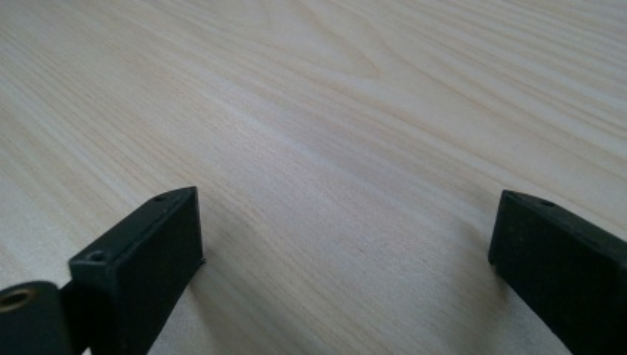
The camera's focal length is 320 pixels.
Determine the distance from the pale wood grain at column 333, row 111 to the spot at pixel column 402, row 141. The 3D distance between the pale wood grain at column 333, row 111 and the spot at pixel column 402, row 141 comes to 0.029 meters.
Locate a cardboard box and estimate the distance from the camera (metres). I don't see any cardboard box in this image.
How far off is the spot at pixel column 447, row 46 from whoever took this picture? In camera coordinates, the spot at pixel column 447, row 46 has a depth of 0.143 meters.
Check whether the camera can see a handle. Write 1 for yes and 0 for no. 0
